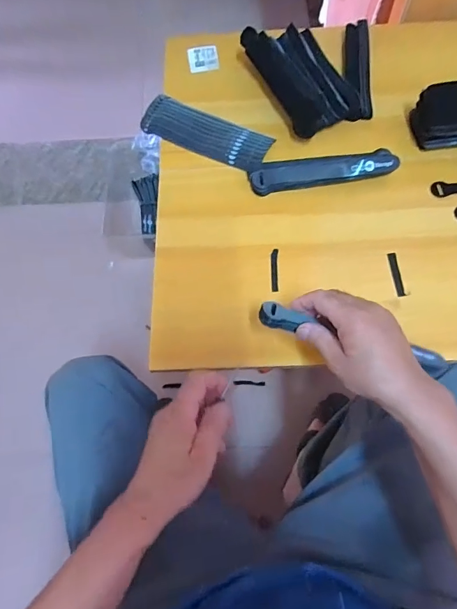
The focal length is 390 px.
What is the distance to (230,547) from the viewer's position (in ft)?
1.514

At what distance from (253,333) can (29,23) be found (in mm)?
2223

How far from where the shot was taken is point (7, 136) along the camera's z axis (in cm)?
193.9

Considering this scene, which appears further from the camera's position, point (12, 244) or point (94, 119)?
point (94, 119)

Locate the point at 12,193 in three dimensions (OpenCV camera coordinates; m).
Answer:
(-0.646, -0.333, 1.175)

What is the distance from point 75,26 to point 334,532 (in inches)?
95.69

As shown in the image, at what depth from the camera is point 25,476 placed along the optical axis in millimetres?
977

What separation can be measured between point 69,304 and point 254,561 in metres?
0.800

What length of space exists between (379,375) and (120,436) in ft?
1.030

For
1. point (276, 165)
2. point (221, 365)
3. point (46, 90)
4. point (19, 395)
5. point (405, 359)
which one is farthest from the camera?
point (46, 90)

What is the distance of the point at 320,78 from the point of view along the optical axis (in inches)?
23.19

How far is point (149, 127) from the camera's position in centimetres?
59.8

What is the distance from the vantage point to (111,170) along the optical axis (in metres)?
1.201

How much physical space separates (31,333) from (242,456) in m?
0.624

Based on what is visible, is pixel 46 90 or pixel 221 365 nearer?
pixel 221 365

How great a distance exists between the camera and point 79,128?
2.138 m

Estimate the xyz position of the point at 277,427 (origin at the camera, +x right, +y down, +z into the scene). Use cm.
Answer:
(10.9, 27.1, 86.8)

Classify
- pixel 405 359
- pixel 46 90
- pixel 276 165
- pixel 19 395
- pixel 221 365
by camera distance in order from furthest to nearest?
1. pixel 46 90
2. pixel 19 395
3. pixel 276 165
4. pixel 221 365
5. pixel 405 359

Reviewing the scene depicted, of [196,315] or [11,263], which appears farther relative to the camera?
[11,263]

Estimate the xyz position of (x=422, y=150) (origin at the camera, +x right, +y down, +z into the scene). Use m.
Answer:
(0.284, -0.225, 0.575)

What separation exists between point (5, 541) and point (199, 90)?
3.525 ft

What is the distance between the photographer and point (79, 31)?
6.556ft

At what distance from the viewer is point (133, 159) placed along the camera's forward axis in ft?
3.990
